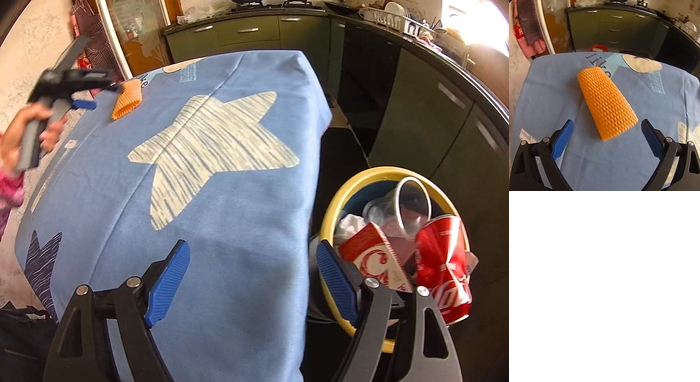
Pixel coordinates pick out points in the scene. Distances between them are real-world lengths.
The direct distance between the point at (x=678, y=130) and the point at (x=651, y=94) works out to 0.11 meters.
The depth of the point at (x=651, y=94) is 0.19 meters.
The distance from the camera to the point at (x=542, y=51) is 0.67 meters.
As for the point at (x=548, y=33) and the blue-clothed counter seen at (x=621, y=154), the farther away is the point at (x=548, y=33).
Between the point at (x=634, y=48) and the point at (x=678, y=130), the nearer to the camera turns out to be the point at (x=678, y=130).
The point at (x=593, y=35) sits 1.09 meters from the camera.
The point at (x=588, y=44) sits 1.23 meters from the camera.
